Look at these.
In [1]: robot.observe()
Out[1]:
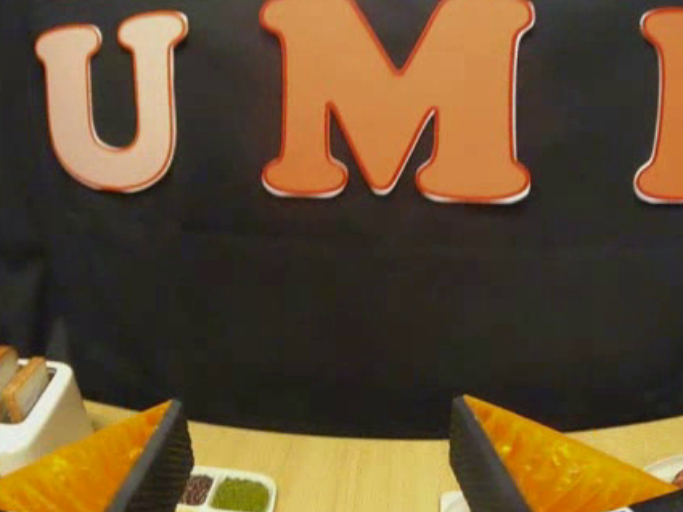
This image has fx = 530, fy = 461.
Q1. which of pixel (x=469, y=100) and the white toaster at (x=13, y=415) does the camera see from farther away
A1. pixel (x=469, y=100)

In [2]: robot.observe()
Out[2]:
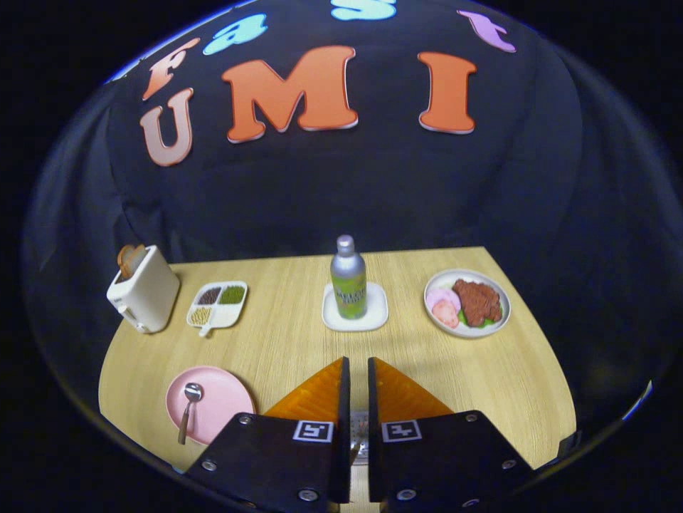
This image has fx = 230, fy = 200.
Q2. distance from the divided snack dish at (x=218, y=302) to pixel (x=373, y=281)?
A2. 38.3 cm

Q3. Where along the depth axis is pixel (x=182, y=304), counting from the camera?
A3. 51.7 cm

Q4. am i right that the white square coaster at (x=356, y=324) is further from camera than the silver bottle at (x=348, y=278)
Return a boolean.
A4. true

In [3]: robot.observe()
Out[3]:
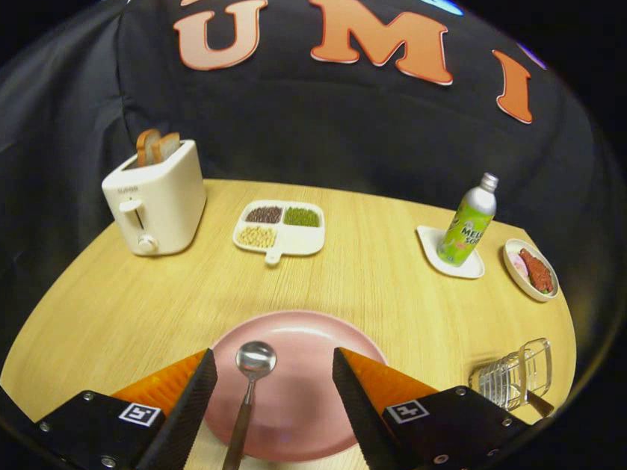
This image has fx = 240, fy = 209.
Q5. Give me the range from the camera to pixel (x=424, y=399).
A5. 6.8 cm

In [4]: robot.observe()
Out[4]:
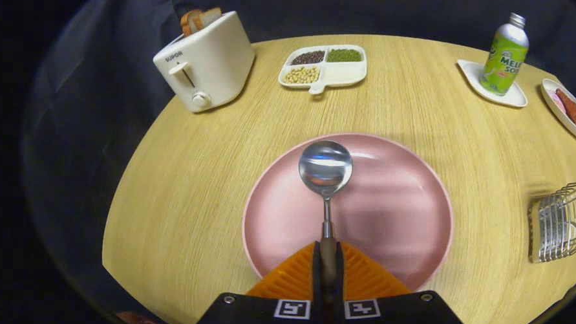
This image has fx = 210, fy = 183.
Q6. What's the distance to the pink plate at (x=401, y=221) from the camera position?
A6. 17.6 cm

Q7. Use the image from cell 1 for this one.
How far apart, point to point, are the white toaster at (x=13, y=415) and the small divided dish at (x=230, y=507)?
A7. 26.8 cm

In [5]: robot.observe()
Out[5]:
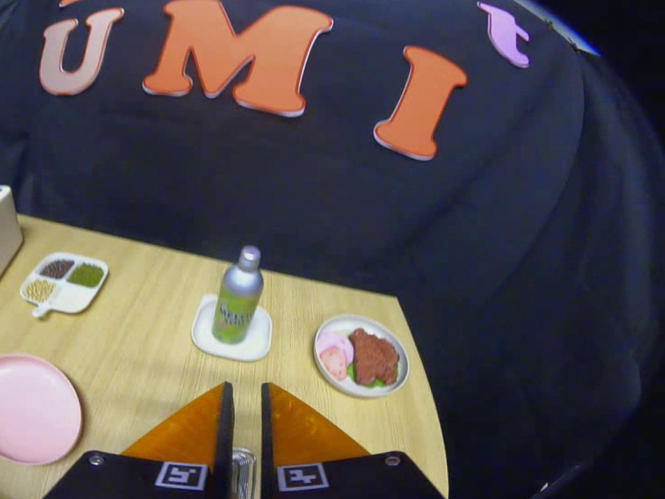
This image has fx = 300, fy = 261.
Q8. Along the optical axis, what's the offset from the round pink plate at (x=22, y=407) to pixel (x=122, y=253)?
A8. 35.3 cm

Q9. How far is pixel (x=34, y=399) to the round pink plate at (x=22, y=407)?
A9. 2.7 cm

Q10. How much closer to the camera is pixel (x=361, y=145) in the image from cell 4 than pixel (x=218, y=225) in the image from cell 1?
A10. 52.1 cm

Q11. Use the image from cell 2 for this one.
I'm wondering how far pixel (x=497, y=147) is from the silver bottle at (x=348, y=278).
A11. 54.4 cm

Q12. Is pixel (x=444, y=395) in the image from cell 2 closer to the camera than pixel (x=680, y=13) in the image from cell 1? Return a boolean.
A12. true

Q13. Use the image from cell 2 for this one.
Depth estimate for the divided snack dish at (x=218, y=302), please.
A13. 50.5 cm

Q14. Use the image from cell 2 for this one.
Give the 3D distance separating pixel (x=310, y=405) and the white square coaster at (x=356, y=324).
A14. 35.7 cm

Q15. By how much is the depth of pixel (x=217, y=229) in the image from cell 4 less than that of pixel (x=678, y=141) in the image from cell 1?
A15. 32.6 cm

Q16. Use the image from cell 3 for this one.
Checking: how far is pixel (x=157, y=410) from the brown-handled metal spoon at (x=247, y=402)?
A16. 16.1 cm

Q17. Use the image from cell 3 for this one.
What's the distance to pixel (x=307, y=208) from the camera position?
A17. 50.5 cm

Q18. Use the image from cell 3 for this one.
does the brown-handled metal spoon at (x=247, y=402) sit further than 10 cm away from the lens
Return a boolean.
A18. true

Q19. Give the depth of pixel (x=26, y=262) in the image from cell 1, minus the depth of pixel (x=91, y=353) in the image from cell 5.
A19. 59.9 cm

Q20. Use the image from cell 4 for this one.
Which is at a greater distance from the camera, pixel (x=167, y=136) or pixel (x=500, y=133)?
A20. pixel (x=167, y=136)

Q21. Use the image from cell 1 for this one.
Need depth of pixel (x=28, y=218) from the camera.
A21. 86.0 cm

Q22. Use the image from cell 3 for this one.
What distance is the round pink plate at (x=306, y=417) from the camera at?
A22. 17.9 cm

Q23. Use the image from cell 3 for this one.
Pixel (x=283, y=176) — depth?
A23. 71.9 cm

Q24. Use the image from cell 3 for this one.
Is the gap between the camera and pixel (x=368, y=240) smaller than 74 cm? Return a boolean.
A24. true

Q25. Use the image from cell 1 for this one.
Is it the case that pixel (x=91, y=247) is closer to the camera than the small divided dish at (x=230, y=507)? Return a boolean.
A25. false

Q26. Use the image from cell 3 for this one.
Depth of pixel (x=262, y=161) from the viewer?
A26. 69.8 cm

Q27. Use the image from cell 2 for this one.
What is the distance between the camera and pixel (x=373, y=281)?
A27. 52.8 cm

